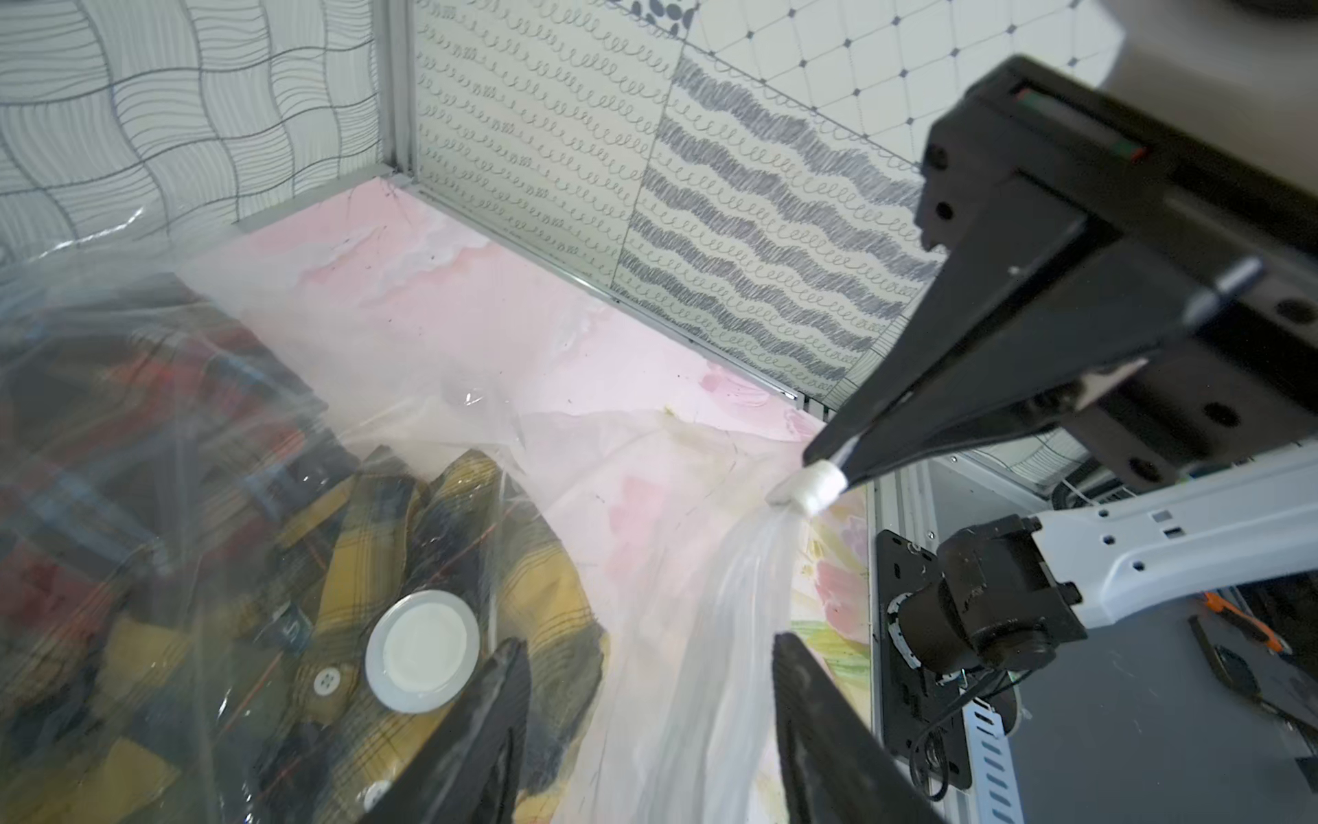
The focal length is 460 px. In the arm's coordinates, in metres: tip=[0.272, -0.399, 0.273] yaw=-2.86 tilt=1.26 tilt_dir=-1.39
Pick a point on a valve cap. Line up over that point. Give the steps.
Valve cap: pixel (422, 651)
Going straight down, the gripper lands at: (524, 805)
Offset right in the image ≈ -0.067 m
Offset up in the image ≈ 0.045 m
Image right, in the arm's axes = (cos(yaw), sin(yaw)) = (cos(-2.86), sin(-2.86)) = (-0.961, -0.278)
Image up, in the arm's axes = (-sin(yaw), cos(yaw)) = (0.278, -0.961)
Move = offset right × image right + offset up × image up = -0.067 × (-0.961, -0.278) + 0.045 × (0.278, -0.961) = (0.077, -0.025) m
New position = tip + move = (0.272, -0.399) + (0.077, -0.025) = (0.349, -0.424) m
Length of the move = √(0.077² + (-0.025)²) = 0.081 m
Lined up before moving (within 0.02 m)? 0.081 ≥ 0.02, so no
